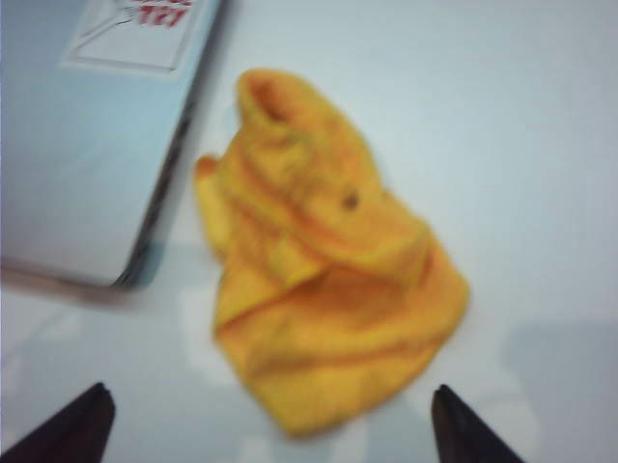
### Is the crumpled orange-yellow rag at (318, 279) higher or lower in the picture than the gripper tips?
In the picture, the crumpled orange-yellow rag at (318, 279) appears higher than the gripper tips.

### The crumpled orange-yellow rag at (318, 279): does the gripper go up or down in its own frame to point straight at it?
For pointing at the crumpled orange-yellow rag at (318, 279), the required vertical shift in the gripper's frame is down.

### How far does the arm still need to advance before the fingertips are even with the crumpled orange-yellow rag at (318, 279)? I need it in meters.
Moving straight along its axis, the tool tip reaches the level of the crumpled orange-yellow rag at (318, 279) after 0.136 meters.

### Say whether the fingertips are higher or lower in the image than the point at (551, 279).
In the image, the fingertips appear lower than the point at (551, 279).

